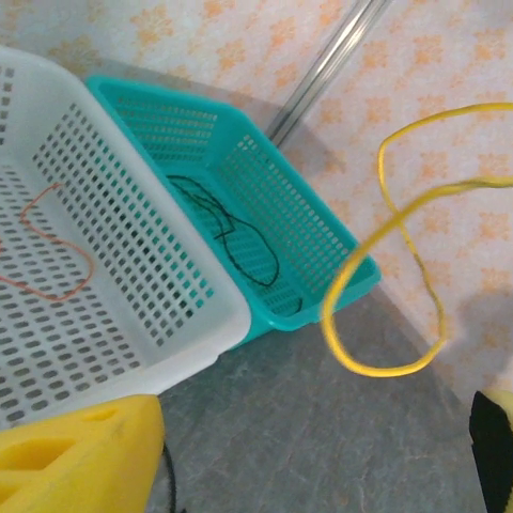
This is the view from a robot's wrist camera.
claw tip to the white basket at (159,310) distance: 313 mm.
